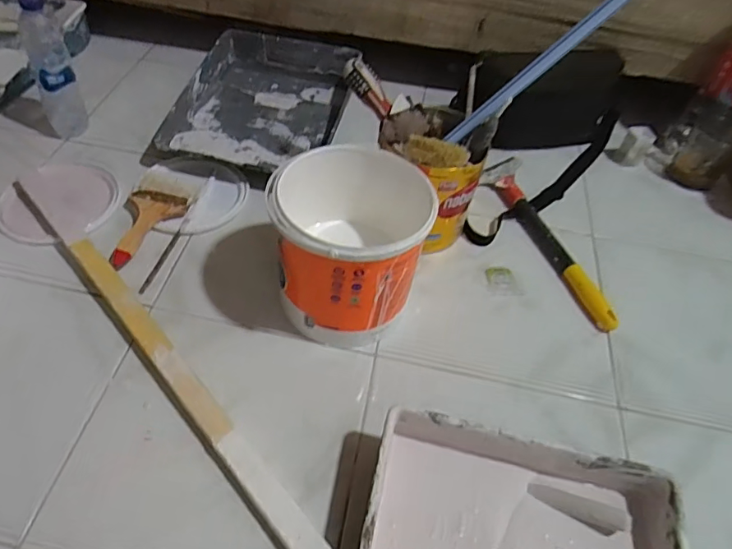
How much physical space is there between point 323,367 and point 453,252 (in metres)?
0.30

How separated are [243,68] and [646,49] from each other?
0.81 metres

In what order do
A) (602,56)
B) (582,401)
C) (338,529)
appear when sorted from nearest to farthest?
(338,529), (582,401), (602,56)

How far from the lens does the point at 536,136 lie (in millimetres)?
1019

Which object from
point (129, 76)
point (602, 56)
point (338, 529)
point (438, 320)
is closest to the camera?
point (338, 529)

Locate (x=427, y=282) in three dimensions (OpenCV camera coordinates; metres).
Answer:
(0.090, 0.012, 0.793)

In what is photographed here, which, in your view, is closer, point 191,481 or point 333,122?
point 191,481

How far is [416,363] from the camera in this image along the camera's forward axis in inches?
27.06

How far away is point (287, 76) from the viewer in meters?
1.13

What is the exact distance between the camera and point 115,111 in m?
0.97

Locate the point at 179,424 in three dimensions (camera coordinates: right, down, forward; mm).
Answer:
(-216, 173, 593)

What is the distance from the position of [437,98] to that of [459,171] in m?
0.50

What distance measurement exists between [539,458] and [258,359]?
338 mm

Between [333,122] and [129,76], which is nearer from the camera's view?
[333,122]

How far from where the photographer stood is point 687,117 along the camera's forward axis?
40.43 inches

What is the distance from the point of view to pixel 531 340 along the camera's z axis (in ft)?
2.40

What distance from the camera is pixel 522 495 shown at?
1.847 feet

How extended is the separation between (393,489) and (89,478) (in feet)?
1.07

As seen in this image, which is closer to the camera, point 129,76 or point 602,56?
point 602,56

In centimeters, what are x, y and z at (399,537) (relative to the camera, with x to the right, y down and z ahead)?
(3.2, 25.4, 51.3)

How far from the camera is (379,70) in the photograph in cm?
117.5

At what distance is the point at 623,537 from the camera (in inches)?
21.26

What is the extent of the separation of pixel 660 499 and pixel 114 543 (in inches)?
21.33
